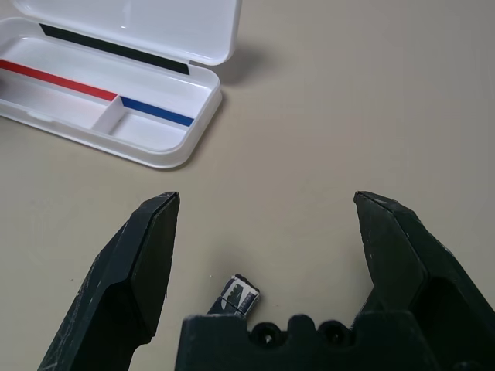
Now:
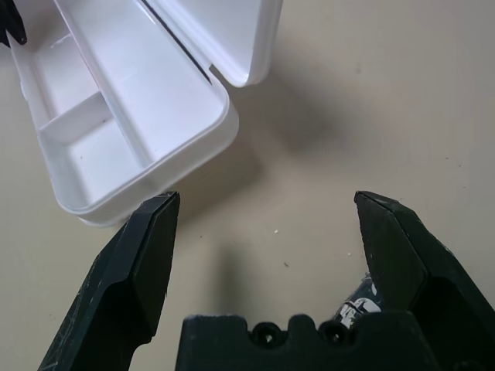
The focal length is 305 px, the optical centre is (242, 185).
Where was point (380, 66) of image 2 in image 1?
[242, 106]
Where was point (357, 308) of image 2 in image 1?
hidden
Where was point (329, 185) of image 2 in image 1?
[196, 215]
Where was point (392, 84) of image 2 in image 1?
[251, 122]
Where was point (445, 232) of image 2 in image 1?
[291, 245]
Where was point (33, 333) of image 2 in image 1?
out of view
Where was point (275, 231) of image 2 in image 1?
hidden
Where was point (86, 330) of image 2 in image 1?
on the gripper
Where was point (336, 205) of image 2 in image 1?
[202, 234]
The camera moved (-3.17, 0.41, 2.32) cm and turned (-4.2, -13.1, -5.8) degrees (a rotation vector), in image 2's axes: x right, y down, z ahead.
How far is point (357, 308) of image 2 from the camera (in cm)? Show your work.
Same point in image 1: hidden, so can't triangulate
Depth ≈ 12.4 cm
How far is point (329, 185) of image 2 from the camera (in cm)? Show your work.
Same point in image 1: (196, 215)
Lens distortion: small
Without the rotation = (196, 215) rotated by (4.2, 13.1, 5.8) degrees = (264, 191)
Shift in x = 264 - 329 = -65 px
Pixels from centre = 264 - 242 = 22 px
Depth = (focal length * move right - pixels from centre * move ahead) / shift = (305 * (-3.17) - 22 * 2.32) / (-65) = (-966.85 - 51.04) / (-65) = -1017.89 / (-65) = 15.7 cm
